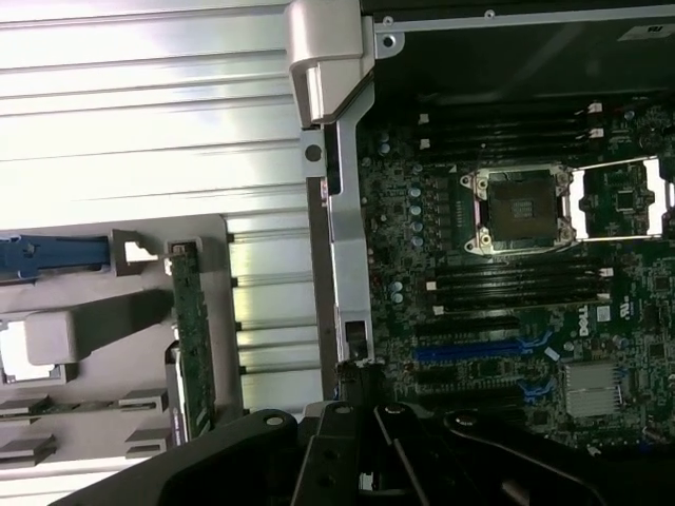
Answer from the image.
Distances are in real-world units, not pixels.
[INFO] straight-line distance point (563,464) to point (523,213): 301 millimeters
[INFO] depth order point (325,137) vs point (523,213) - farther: Point (523,213)
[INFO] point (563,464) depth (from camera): 84 millimeters
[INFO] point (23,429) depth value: 364 millimeters
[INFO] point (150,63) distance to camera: 363 millimeters
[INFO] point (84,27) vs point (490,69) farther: Point (84,27)
